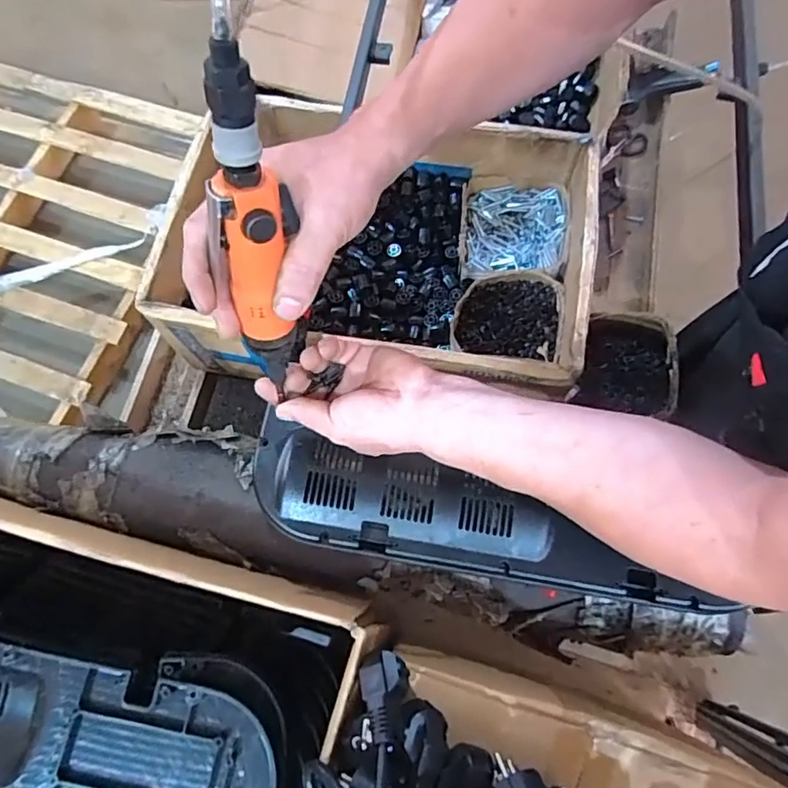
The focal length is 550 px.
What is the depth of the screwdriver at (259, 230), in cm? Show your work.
Opposite edges: (221, 20), (283, 394)
Actual size across the line of sight: about 23.3 cm
Apparent size = sqrt((283 - 221)^2 + (394 - 20)^2) = 379 px
Depth = focal length * actual size / apparent size = 550 * 23.3 / 379 = 33.8 cm
